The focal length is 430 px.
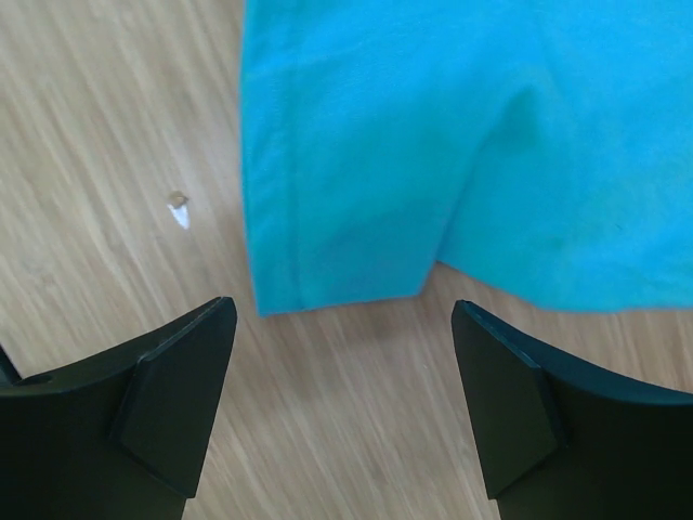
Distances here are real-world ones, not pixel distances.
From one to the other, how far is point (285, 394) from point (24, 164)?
0.14 meters

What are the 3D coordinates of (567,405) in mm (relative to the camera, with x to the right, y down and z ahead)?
(38, 25, 72)

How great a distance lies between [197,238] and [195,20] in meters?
0.09

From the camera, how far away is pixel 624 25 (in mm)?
180

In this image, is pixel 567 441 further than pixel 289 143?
No

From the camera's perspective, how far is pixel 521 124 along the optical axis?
17.8 cm

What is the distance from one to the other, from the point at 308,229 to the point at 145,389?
106 millimetres

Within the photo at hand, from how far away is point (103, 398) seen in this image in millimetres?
72

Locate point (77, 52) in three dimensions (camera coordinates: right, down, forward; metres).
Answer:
(-0.104, -0.080, 0.161)

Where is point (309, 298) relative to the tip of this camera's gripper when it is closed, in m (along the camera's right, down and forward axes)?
(-0.014, -0.001, 0.038)

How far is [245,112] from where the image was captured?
0.17 m

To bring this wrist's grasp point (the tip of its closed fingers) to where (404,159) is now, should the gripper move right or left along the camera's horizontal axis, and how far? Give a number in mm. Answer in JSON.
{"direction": "right", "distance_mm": 27}

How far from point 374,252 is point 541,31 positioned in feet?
0.38

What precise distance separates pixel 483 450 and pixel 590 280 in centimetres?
11.9

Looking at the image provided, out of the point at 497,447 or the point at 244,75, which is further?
the point at 244,75

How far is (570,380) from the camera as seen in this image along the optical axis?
0.08m

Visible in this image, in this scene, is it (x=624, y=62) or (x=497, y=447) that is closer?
(x=497, y=447)

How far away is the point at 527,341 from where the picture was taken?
10.4 centimetres

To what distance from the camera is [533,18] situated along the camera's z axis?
0.17 meters

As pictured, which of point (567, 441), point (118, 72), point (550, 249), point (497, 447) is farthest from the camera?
point (550, 249)

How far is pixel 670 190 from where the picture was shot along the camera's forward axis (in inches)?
7.65

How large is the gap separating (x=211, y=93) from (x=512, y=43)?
0.12 meters

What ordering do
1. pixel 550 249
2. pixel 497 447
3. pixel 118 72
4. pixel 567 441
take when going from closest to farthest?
1. pixel 567 441
2. pixel 497 447
3. pixel 118 72
4. pixel 550 249

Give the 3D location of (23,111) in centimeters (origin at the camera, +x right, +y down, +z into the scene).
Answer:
(-12.7, -5.8, 16.3)

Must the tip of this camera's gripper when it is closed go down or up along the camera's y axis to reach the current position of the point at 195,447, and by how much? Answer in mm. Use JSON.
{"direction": "down", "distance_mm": 33}

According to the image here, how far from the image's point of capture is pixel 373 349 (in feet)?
0.65

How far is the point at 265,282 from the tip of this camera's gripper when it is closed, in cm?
4.8
